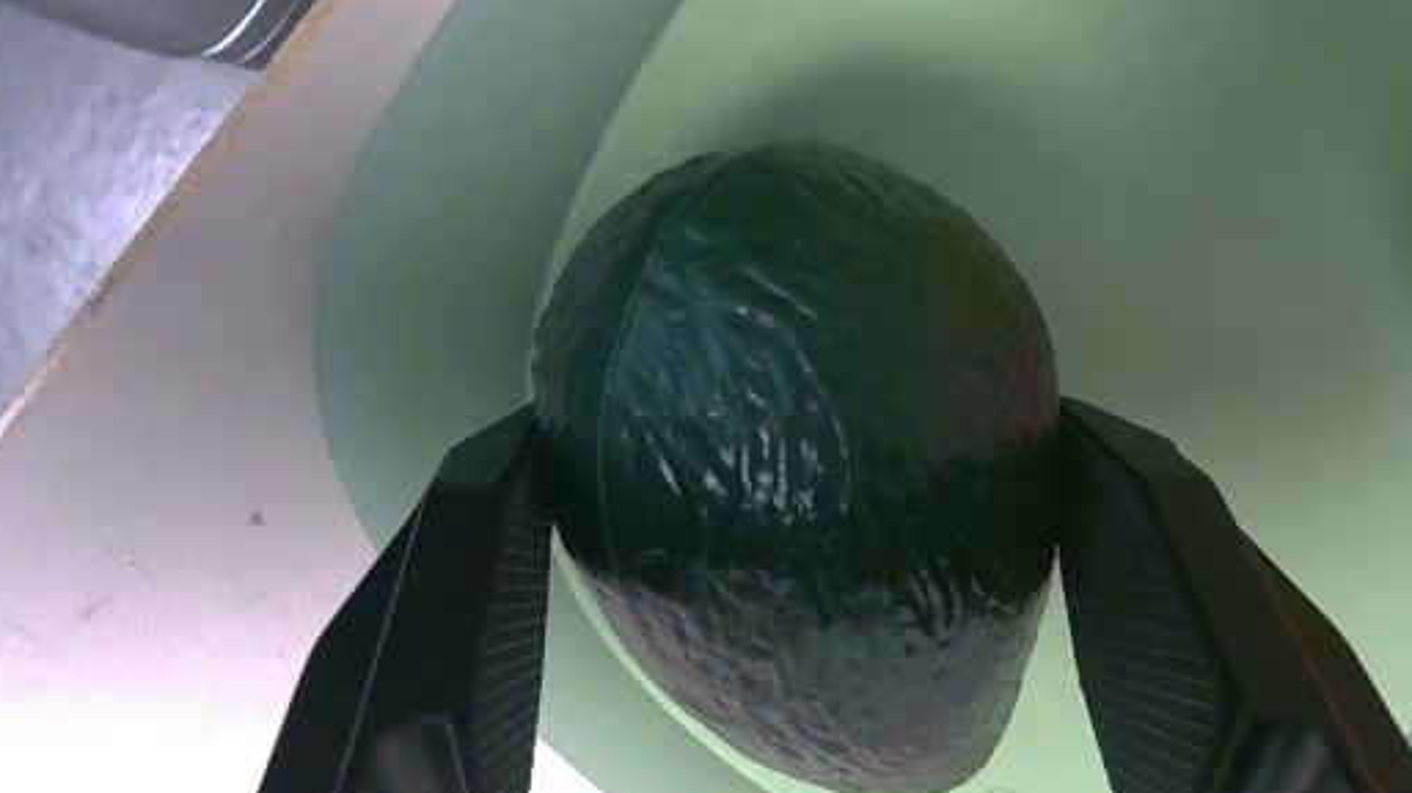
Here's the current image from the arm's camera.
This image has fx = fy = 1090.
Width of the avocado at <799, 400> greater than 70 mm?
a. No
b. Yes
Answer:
a
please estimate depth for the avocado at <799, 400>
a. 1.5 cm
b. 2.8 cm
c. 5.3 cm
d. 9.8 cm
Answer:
d
